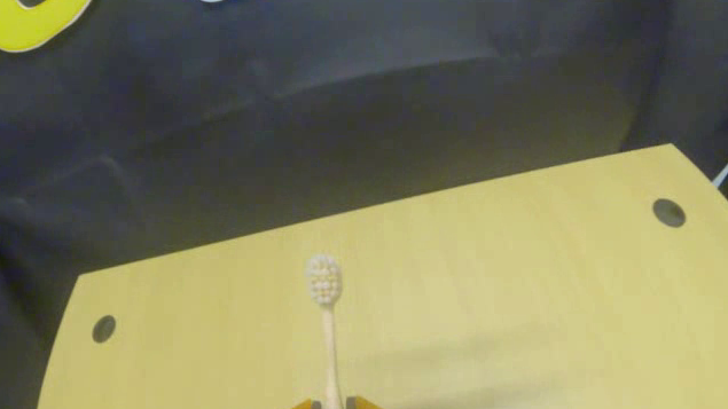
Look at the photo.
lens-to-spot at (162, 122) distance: 0.456 meters
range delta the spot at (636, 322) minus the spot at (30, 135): -0.132 meters
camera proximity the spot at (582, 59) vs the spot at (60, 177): the spot at (582, 59)
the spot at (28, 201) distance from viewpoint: 0.511 meters
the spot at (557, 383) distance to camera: 0.277 meters
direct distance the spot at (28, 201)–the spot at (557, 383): 0.920 meters
